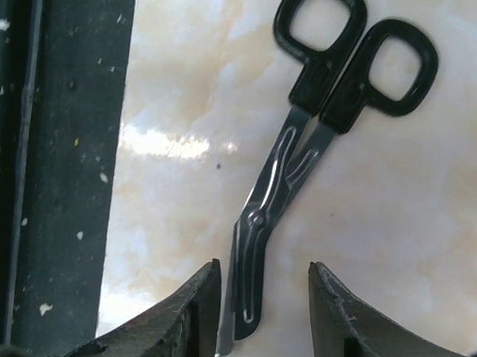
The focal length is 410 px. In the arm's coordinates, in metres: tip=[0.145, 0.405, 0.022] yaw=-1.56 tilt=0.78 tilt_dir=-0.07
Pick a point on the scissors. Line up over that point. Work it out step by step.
Scissors: at (323, 97)
Going straight down, the gripper lands at: (263, 266)
Offset right in the image ≈ 0.022 m
Offset up in the image ≈ 0.064 m
Image right, in the arm's axes = (cos(yaw), sin(yaw)) = (cos(-1.56), sin(-1.56)) = (0.011, -1.000)
Image up, in the arm's axes = (-sin(yaw), cos(yaw)) = (1.000, 0.011)
Move = offset right * image right + offset up * image up = 0.022 * (0.011, -1.000) + 0.064 * (1.000, 0.011) = (0.064, -0.021) m
New position = tip + move = (0.145, 0.405) + (0.064, -0.021) = (0.209, 0.384) m
Length of the move = sqrt(0.064^2 + (-0.021)^2) = 0.067 m
Lined up before moving (within 0.02 m)? 0.067 >= 0.02, so no
